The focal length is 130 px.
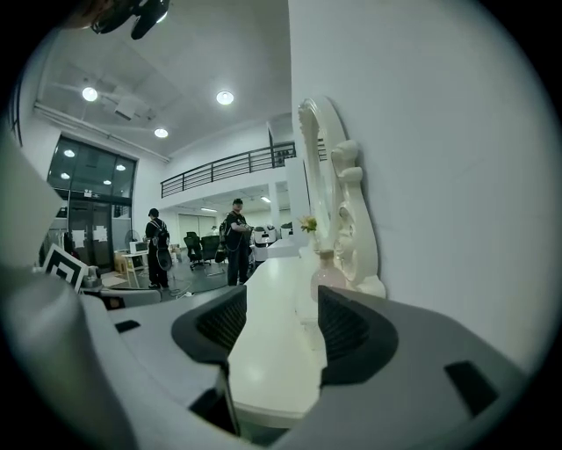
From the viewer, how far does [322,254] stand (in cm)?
25.8

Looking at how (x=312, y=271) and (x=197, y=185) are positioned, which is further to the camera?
(x=197, y=185)

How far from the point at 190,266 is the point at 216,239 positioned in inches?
56.87

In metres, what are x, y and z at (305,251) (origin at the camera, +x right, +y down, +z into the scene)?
(0.146, 0.161, 0.762)

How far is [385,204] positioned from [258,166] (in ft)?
14.618

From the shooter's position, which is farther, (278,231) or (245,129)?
(245,129)

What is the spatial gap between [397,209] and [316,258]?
0.456 m

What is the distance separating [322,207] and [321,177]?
18.7 centimetres

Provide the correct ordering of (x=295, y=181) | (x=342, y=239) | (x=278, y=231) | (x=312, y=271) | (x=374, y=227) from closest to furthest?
(x=374, y=227) → (x=342, y=239) → (x=312, y=271) → (x=295, y=181) → (x=278, y=231)

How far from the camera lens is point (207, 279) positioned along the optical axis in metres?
2.625

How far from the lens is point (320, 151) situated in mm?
688

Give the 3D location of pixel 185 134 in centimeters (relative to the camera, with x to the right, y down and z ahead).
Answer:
(-362.1, -343.5, 383.8)

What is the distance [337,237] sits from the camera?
1.202ft

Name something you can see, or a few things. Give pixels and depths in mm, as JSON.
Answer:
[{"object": "pink container", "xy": [327, 274], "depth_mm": 251}]

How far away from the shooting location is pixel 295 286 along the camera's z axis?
19.91 inches

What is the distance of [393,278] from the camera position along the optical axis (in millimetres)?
170

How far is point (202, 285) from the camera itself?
2.335m

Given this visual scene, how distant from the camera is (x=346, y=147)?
0.782 feet
